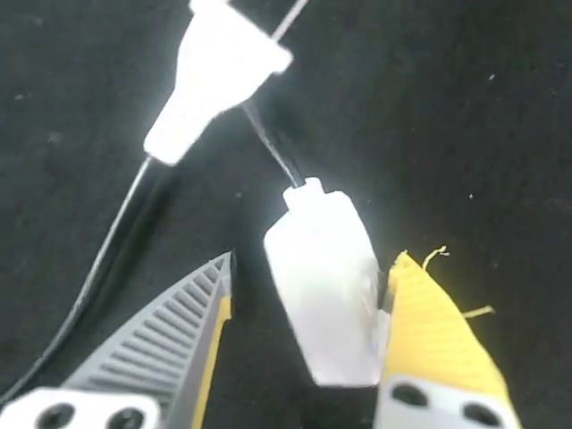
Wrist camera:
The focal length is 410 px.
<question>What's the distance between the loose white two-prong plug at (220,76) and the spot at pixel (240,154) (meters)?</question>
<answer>0.022</answer>
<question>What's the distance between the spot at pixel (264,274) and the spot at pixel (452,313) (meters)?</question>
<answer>0.055</answer>
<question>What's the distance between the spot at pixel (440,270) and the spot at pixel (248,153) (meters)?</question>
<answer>0.073</answer>
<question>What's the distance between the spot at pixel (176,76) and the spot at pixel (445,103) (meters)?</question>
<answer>0.077</answer>
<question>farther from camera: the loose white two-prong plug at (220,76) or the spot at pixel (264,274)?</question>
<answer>spot at pixel (264,274)</answer>
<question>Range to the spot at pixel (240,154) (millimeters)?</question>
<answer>117</answer>
